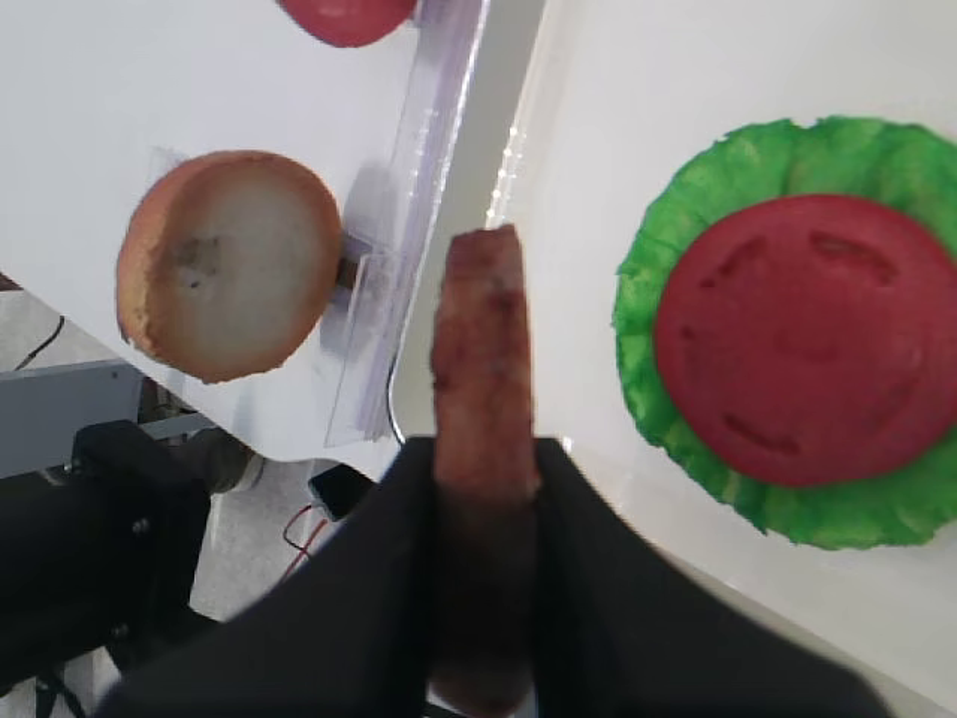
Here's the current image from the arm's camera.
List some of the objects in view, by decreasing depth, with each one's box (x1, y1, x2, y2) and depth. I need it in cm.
white tray: [0, 0, 489, 461]; 43.8 cm
clear plastic tray: [327, 0, 490, 444]; 27.7 cm
white tray: [489, 0, 957, 711]; 26.0 cm
red tomato slice: [653, 194, 957, 486]; 20.3 cm
green lettuce leaf: [613, 117, 957, 549]; 19.4 cm

